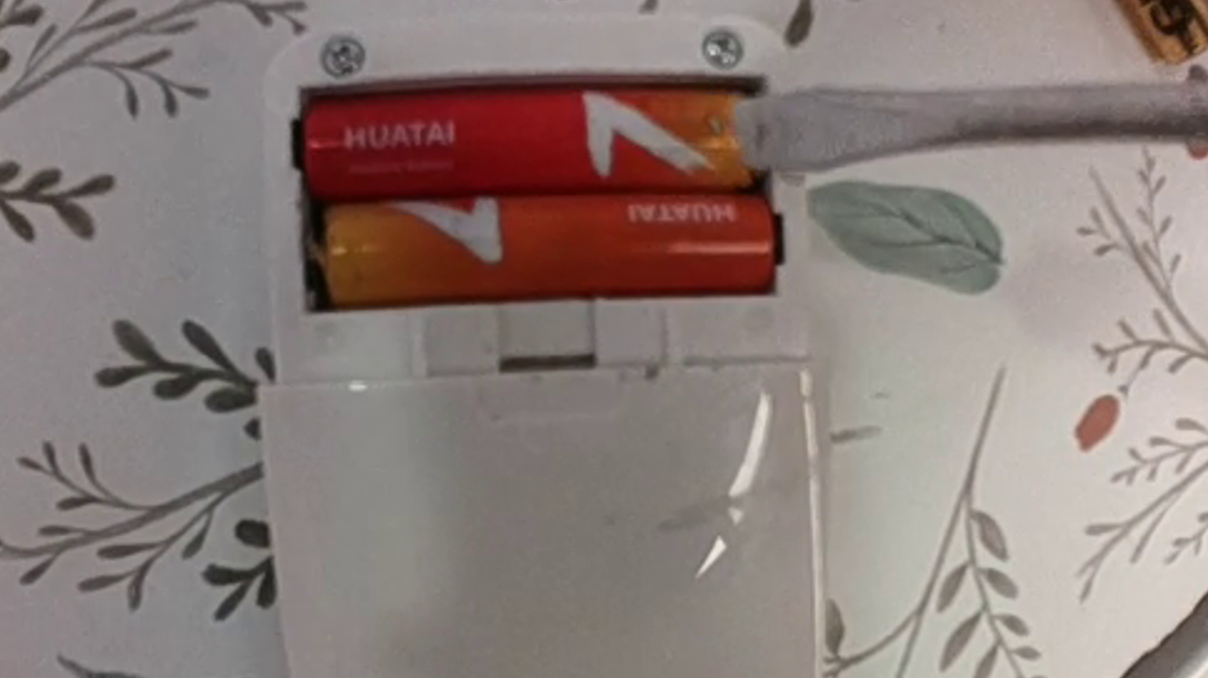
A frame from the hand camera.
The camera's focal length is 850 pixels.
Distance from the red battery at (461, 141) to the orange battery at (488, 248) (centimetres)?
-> 1.0 centimetres.
